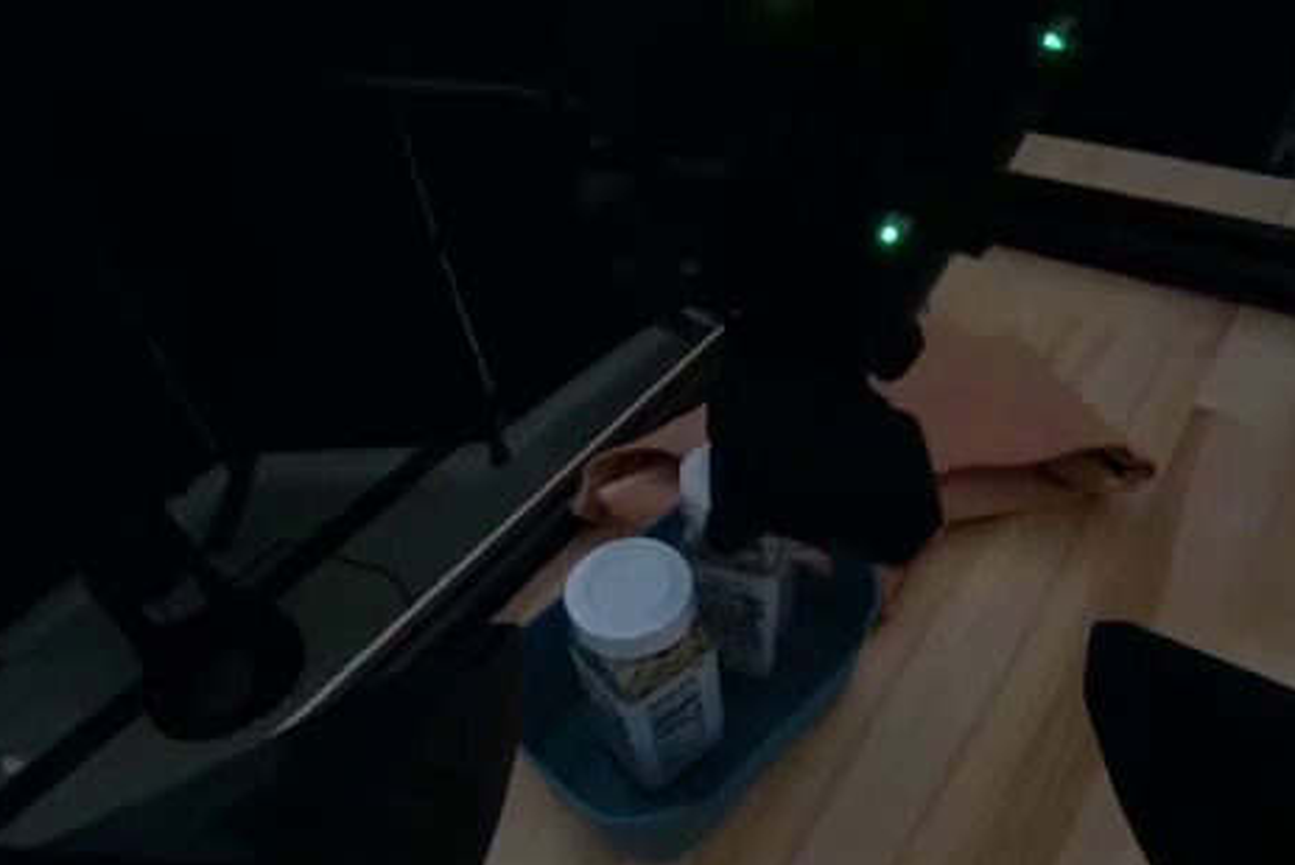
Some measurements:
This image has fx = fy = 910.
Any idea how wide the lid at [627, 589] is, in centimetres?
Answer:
Approx. 4.3 cm.
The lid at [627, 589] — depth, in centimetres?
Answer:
Approx. 31.2 cm.
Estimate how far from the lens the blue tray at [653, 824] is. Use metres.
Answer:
Approx. 0.324 m.
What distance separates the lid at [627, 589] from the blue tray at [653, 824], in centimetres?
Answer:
Approx. 8.7 cm.
